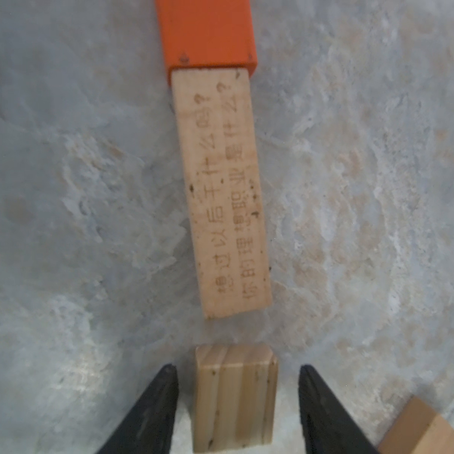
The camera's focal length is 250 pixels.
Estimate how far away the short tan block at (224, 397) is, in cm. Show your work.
Real span ≈ 3.0 cm
Endpoints: (195, 396), (275, 399)
Span in the image = sqrt((275 - 195)^2 + (399 - 396)^2) = 80 px
Distance = focal length * real span / span in the image = 250 * 3.0 / 80 = 9.4 cm
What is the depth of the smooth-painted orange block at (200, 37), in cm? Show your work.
Real span ≈ 2.9 cm
Endpoints: (161, 41), (253, 33)
Span in the image = sqrt((253 - 161)^2 + (41 - 33)^2) = 92 px
Distance = focal length * real span / span in the image = 250 * 2.9 / 92 = 7.9 cm
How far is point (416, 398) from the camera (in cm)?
12.7
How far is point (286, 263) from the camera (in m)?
0.106
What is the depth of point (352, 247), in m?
0.114
